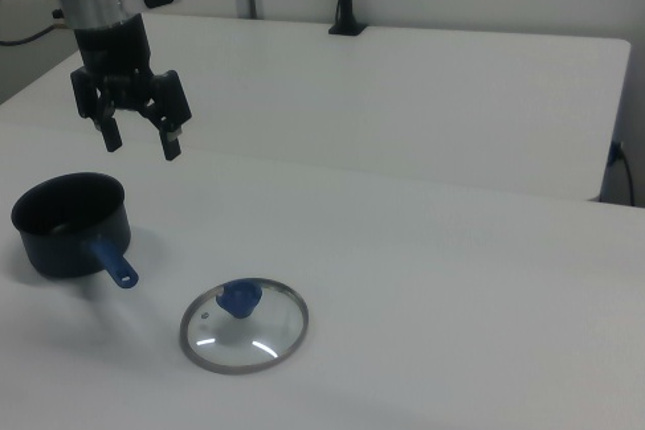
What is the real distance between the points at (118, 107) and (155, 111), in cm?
5.2
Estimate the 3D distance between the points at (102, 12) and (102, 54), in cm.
4.8
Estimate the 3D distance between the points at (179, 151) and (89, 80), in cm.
13.5
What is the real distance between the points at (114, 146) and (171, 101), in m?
0.134
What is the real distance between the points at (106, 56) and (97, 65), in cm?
1.7
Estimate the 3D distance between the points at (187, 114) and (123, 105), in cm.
7.7
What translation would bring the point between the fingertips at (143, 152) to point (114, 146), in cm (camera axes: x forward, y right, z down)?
2.0, -3.7, -0.9
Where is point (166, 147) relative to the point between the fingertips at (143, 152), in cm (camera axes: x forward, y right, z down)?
-4.3, 3.0, -0.4
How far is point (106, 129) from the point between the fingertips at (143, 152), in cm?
5.3
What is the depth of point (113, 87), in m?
0.903
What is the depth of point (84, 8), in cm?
82.1
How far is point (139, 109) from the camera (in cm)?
88.8
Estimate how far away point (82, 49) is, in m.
0.862
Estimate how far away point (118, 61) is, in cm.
85.5
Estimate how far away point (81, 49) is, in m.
0.867
